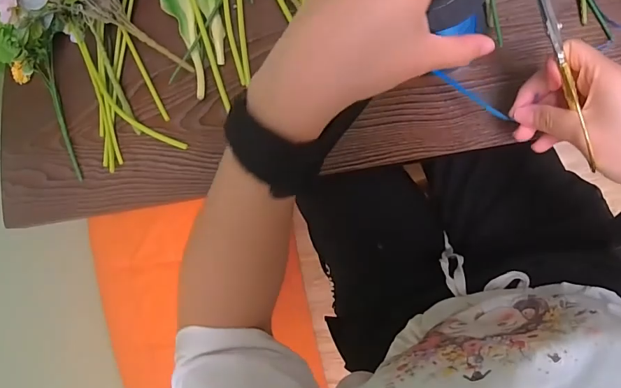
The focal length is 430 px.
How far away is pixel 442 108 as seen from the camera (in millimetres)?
318

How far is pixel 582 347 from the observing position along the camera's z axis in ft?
0.65

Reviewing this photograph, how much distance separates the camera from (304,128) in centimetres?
19.6

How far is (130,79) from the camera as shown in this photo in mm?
436

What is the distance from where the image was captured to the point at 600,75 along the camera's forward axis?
20.4cm

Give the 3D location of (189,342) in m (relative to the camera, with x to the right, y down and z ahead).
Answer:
(-0.085, 0.098, 0.269)

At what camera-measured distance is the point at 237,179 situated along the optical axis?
24.3 cm

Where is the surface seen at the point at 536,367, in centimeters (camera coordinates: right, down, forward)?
(11.9, 10.1, 20.3)

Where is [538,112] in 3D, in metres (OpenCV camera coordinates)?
(0.144, -0.052, 0.244)

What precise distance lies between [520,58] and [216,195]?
0.24 metres

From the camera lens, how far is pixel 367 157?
33.6 centimetres

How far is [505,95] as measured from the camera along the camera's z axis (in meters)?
0.29

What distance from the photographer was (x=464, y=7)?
22.0 centimetres
